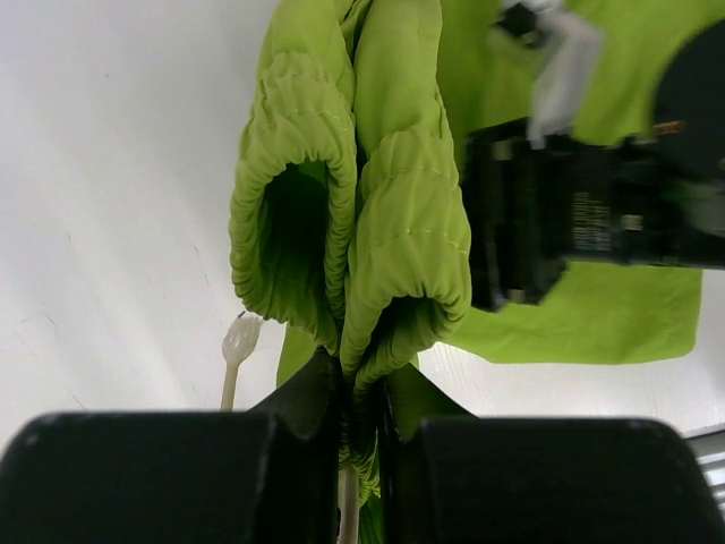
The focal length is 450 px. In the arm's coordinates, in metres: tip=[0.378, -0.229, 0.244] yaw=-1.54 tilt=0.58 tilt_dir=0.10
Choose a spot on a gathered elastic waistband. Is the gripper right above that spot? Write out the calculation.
Gathered elastic waistband: pixel (391, 193)
Where the gripper would land: (377, 208)
Error right in the picture ≈ 0.010 m
Error up in the picture ≈ 0.048 m
Picture right, in the arm's axes = (cos(yaw), sin(yaw)) = (cos(-1.54), sin(-1.54)) = (0.031, -1.000)
Picture up, in the arm's axes = (-sin(yaw), cos(yaw)) = (1.000, 0.031)
Move = error right × picture right + error up × picture up = 0.010 × (0.031, -1.000) + 0.048 × (1.000, 0.031) = (0.048, -0.009) m
Target = tip + move = (0.378, -0.229) + (0.048, -0.009) = (0.426, -0.238) m
Distance to move = √(0.048² + (-0.009)²) = 0.049 m
Lined up (within 0.02 m)? 0.049 ≥ 0.02, so no
